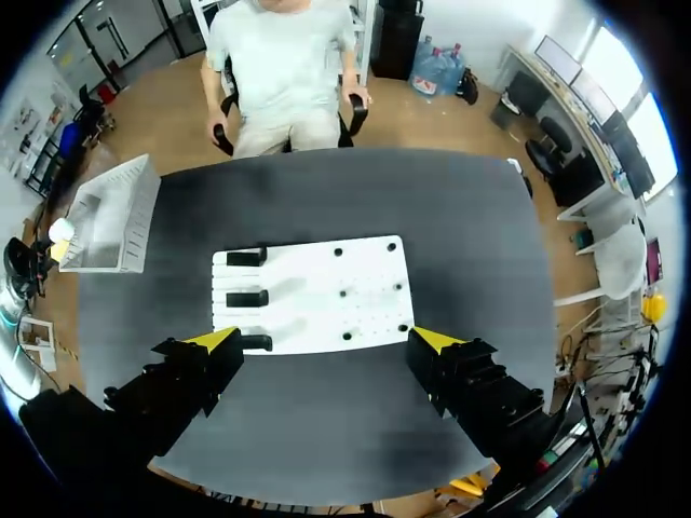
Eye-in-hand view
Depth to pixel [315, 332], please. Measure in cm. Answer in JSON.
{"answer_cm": 30.4}
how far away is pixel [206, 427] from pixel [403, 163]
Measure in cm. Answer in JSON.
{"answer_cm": 59.5}
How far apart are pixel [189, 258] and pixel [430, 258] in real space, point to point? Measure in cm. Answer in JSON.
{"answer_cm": 40.2}
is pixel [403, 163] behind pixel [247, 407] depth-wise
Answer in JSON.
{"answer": true}
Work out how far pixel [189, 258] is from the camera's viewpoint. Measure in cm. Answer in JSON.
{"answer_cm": 33.9}
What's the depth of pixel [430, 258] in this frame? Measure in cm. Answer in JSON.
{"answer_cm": 34.1}
